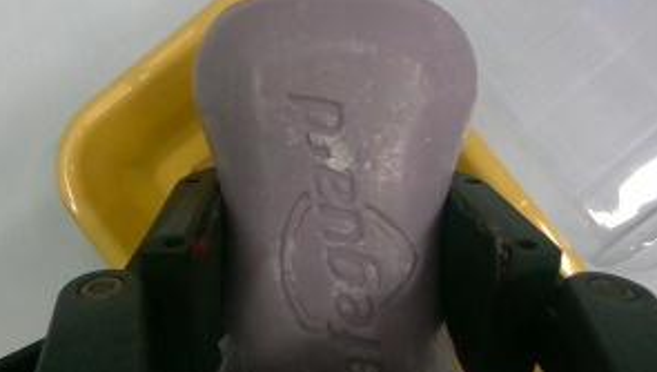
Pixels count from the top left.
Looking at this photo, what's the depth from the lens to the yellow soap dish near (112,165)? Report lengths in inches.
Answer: roughly 5.1 inches
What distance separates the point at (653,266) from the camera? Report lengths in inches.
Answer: roughly 6.1 inches
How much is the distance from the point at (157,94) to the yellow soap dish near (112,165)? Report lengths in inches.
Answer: roughly 1.0 inches
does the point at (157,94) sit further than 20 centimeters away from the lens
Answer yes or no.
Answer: no
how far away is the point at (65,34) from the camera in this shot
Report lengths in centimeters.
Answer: roughly 15.4 centimeters
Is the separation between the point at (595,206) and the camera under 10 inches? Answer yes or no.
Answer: yes
